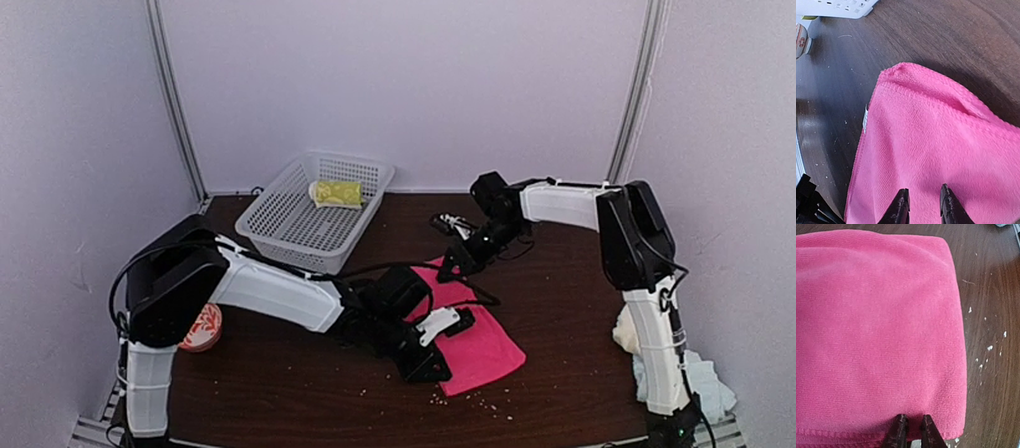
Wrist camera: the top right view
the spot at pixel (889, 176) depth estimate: 12.9 centimeters
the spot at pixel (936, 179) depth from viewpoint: 10.3 centimeters
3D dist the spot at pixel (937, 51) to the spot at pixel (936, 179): 9.7 centimeters
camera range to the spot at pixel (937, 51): 11.8 centimeters
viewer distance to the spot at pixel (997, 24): 8.7 centimeters
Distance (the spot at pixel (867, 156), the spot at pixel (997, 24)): 16.5 centimeters
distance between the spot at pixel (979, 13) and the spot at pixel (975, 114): 7.8 centimeters
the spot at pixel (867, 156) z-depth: 15.5 centimeters
